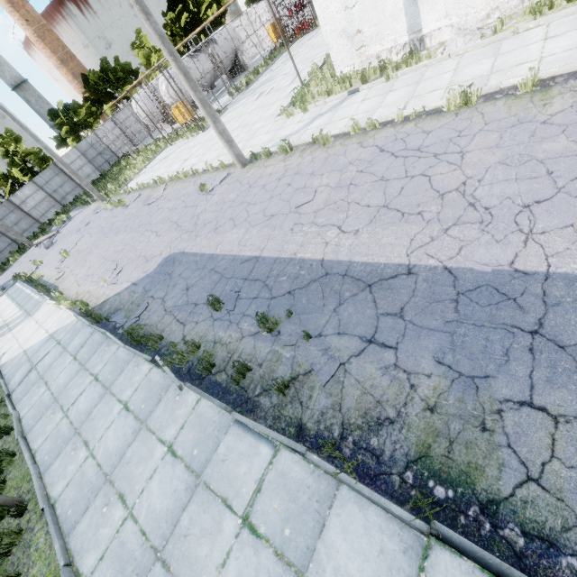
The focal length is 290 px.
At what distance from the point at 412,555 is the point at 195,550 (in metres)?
2.77

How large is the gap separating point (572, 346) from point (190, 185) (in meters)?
14.9

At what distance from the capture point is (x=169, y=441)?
5129 millimetres

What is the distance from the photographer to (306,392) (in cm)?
443

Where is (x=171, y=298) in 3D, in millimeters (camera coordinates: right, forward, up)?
(-3336, 8242, -296)

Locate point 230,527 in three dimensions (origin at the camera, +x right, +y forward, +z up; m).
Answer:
(-0.76, 3.77, -3.13)

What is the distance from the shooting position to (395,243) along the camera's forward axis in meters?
5.45

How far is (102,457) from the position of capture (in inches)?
223

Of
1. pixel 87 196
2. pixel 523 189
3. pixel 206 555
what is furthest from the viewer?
pixel 87 196

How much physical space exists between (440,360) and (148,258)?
10545 millimetres

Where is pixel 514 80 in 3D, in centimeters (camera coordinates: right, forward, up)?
(520, 664, 478)

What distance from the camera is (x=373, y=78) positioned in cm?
1132

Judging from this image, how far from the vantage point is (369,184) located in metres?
7.05

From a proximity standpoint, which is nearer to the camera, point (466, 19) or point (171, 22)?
point (466, 19)

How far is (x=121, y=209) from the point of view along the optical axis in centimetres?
1852

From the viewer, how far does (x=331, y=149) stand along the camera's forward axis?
9266mm

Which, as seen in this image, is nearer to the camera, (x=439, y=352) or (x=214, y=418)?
(x=439, y=352)

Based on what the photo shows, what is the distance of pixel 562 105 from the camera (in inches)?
220

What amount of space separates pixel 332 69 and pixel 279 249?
1163 cm

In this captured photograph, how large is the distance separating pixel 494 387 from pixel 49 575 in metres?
7.23

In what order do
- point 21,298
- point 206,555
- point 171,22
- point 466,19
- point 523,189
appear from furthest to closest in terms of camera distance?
point 171,22 → point 21,298 → point 466,19 → point 523,189 → point 206,555

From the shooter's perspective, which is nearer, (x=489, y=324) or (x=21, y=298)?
(x=489, y=324)

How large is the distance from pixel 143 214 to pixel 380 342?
14937 millimetres
